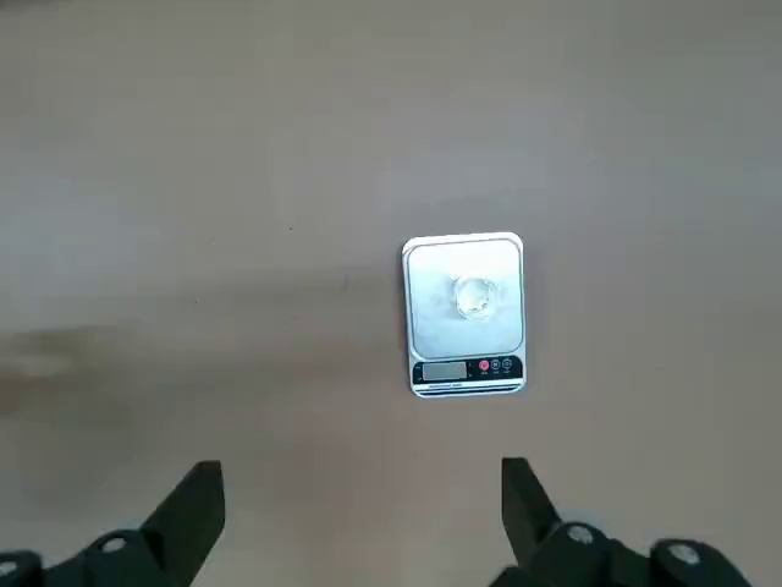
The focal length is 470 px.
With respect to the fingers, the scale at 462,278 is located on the right.
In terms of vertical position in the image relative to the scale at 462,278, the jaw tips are further down.
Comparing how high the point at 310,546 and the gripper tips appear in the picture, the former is lower.
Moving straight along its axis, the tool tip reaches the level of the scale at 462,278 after 0.418 m.
